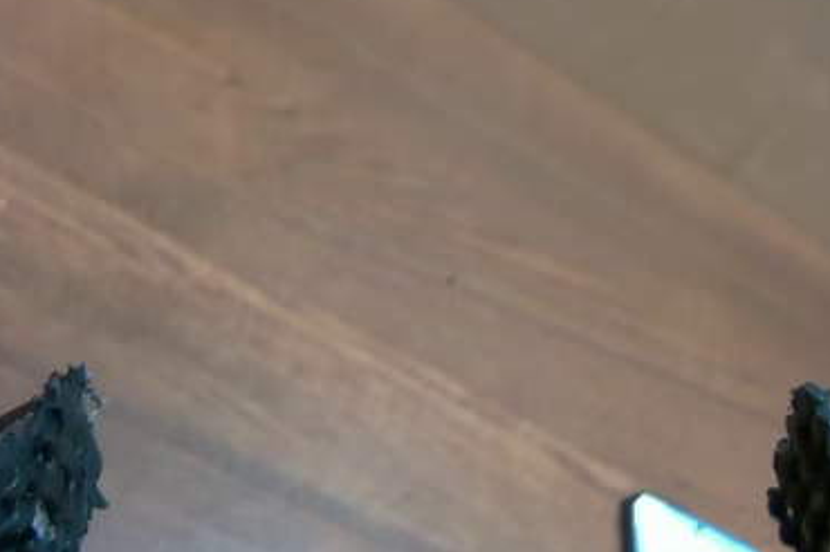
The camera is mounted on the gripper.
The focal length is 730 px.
How far is the phone @ (x=662, y=541) from the end effector fingertips, in centimeters?
Answer: 27.1 centimeters
